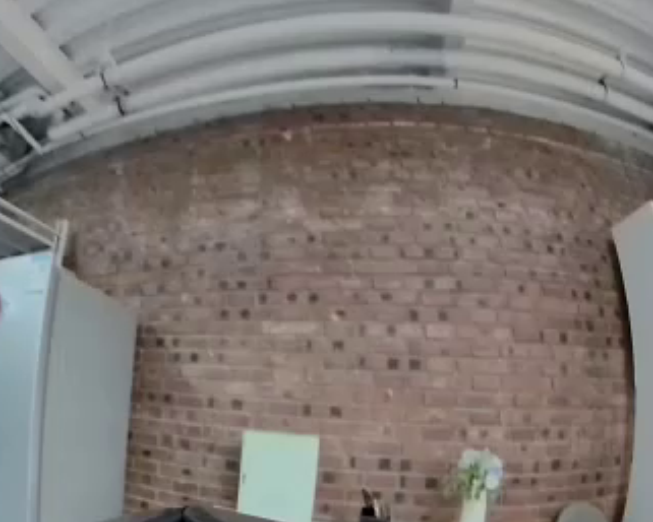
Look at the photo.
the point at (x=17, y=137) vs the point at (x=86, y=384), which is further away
the point at (x=17, y=137)
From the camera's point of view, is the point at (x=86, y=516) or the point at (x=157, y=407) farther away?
the point at (x=157, y=407)
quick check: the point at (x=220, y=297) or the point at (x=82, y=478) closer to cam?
the point at (x=82, y=478)
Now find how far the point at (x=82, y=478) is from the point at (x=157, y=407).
about 0.428 m
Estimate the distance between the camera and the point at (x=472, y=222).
about 1.384 m
